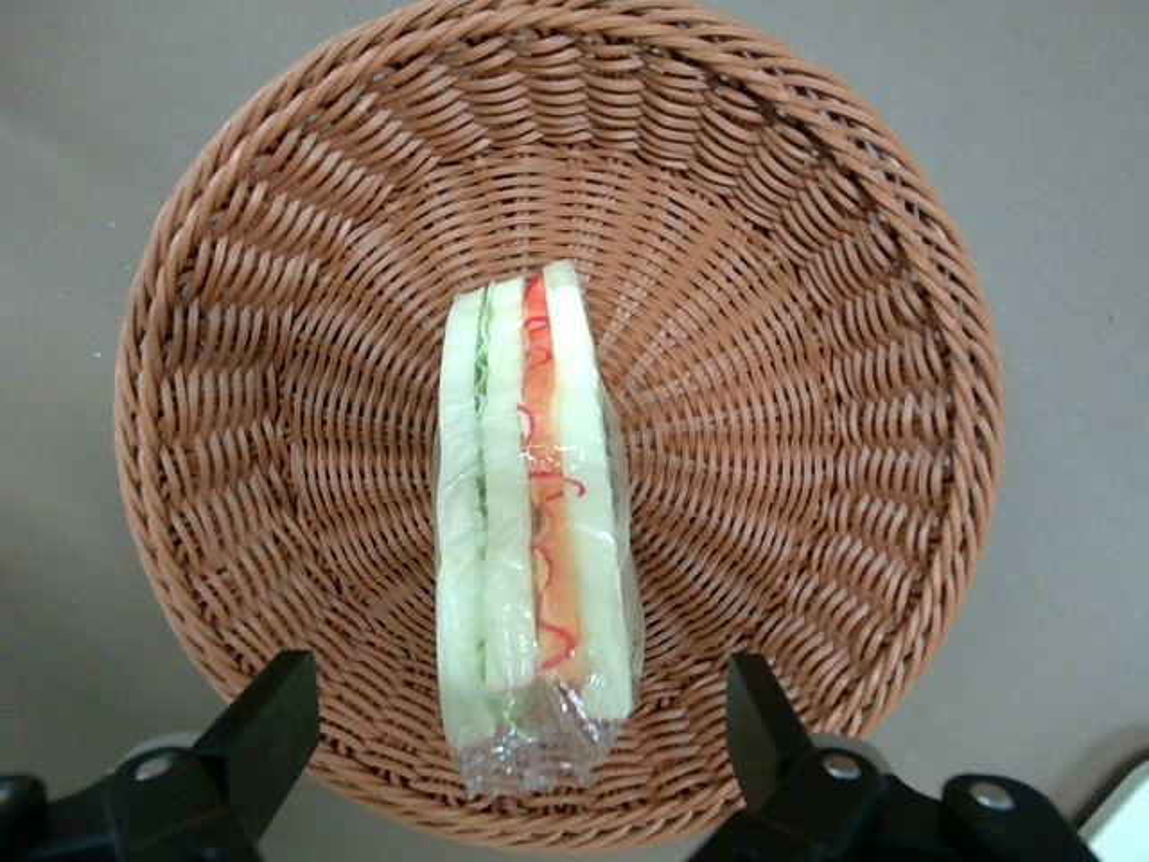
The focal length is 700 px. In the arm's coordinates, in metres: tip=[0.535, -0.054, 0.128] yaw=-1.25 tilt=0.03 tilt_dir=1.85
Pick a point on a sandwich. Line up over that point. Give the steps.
Sandwich: at (532, 539)
Where the gripper would land: (530, 652)
Gap right in the picture ≈ 0.000 m
Gap up in the picture ≈ 0.022 m
Picture right, in the arm's axes = (cos(yaw), sin(yaw)) = (cos(-1.25), sin(-1.25)) = (0.315, -0.949)
Picture up, in the arm's axes = (-sin(yaw), cos(yaw)) = (0.949, 0.315)
Move = gap right × picture right + gap up × picture up = 0.000 × (0.315, -0.949) + 0.022 × (0.949, 0.315) = (0.021, 0.007) m
New position = tip + move = (0.535, -0.054) + (0.021, 0.007) = (0.556, -0.047) m
Length of the move = √(0.021² + 0.007²) = 0.022 m
Lined up to begin with (within 0.02 m)? 0.022 ≥ 0.02, so no
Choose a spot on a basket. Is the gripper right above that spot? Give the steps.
Basket: at (806, 413)
Where the gripper would land: (530, 652)
Gap right in the picture ≈ 0.096 m
Gap up in the picture ≈ 0.044 m
Picture right, in the arm's axes = (cos(yaw), sin(yaw)) = (cos(-1.25), sin(-1.25)) = (0.315, -0.949)
Picture up, in the arm's axes = (-sin(yaw), cos(yaw)) = (0.949, 0.315)
Move = gap right × picture right + gap up × picture up = 0.096 × (0.315, -0.949) + 0.044 × (0.949, 0.315) = (0.072, -0.077) m
New position = tip + move = (0.535, -0.054) + (0.072, -0.077) = (0.607, -0.131) m
Length of the move = √(0.072² + (-0.077)²) = 0.105 m
Lined up (within 0.02 m)? 0.105 ≥ 0.02, so no
